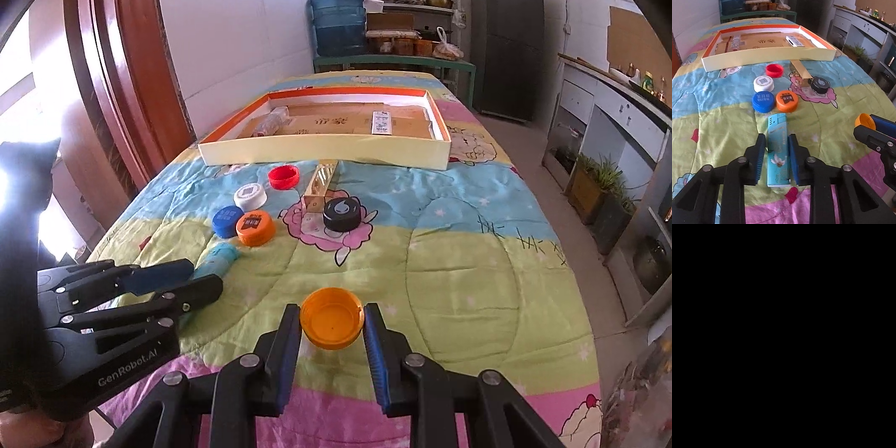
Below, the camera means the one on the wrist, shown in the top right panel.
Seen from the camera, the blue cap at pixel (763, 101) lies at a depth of 15 cm.
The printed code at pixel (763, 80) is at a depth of 17 cm.
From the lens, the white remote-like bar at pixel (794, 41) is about 28 cm away.
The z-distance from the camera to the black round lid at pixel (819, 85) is 18 cm.
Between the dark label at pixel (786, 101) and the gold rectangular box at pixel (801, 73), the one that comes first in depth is the dark label.
